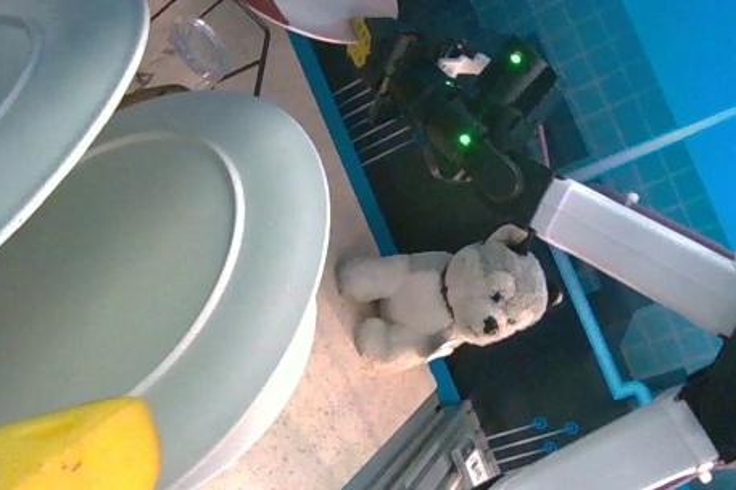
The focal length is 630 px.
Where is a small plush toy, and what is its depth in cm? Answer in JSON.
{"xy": [442, 302], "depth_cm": 68.3}
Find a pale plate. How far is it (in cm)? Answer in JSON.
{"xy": [158, 282], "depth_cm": 29.3}
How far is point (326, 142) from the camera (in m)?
0.825
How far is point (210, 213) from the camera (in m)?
0.308
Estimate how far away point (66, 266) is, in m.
0.313
